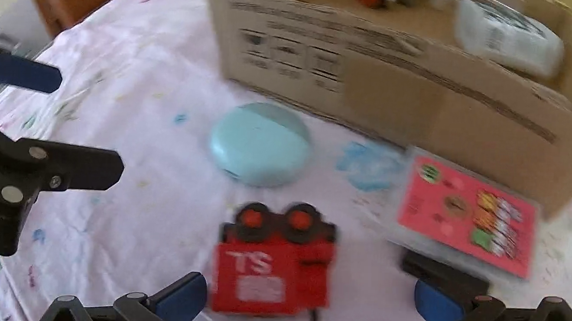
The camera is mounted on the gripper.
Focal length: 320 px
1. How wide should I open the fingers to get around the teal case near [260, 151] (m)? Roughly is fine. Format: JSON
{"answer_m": 0.06}
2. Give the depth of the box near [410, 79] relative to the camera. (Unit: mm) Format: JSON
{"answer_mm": 146}
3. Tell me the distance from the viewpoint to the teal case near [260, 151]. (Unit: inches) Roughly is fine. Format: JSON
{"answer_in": 6}
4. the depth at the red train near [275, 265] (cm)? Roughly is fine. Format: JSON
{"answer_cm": 13}
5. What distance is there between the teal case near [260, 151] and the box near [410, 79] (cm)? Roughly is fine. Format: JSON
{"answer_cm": 8}
